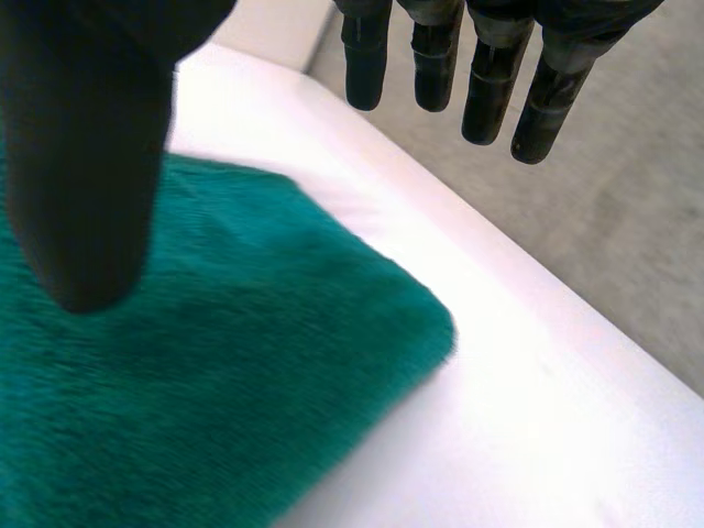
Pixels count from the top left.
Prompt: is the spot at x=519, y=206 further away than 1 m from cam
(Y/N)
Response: N

